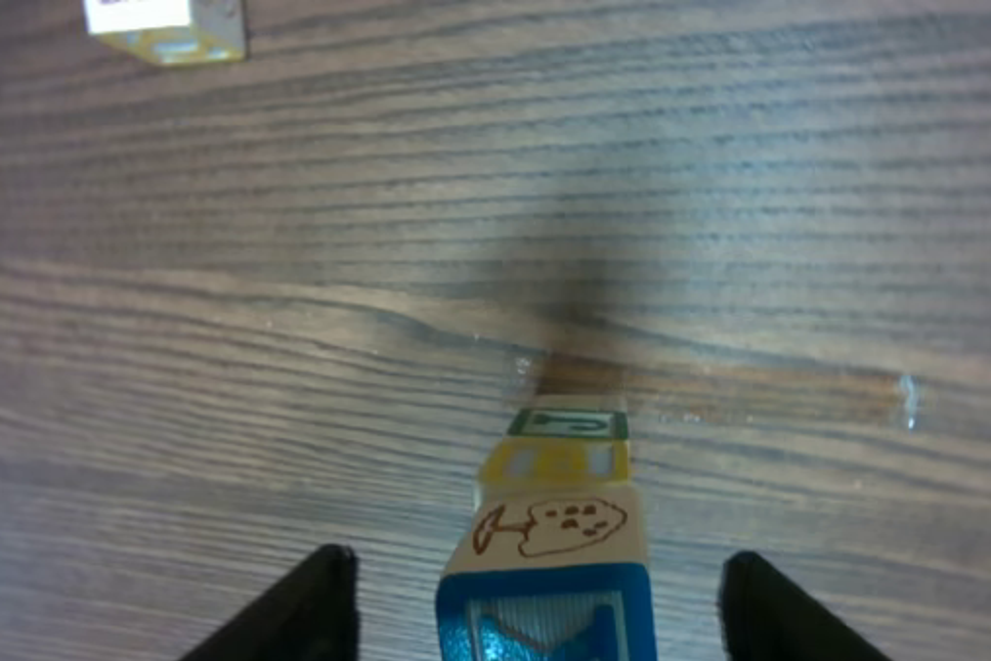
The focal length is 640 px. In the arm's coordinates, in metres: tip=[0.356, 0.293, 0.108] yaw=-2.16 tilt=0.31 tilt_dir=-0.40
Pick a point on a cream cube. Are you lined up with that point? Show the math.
Cream cube: pixel (180, 32)
Going straight down, the gripper lands at: (557, 581)
Gap right in the image ≈ -0.116 m
Gap up in the image ≈ 0.114 m
Image right, in the arm's axes = (cos(yaw), sin(yaw)) = (cos(-2.16), sin(-2.16)) = (-0.556, -0.831)
Image up, in the arm's axes = (-sin(yaw), cos(yaw)) = (0.831, -0.556)
Move = gap right × image right + gap up × image up = -0.116 × (-0.556, -0.831) + 0.114 × (0.831, -0.556) = (0.159, 0.033) m
New position = tip + move = (0.356, 0.293) + (0.159, 0.033) = (0.515, 0.326) m
Distance to move = √(0.159² + 0.033²) = 0.162 m
Lined up (within 0.02 m)? 0.162 ≥ 0.02, so no
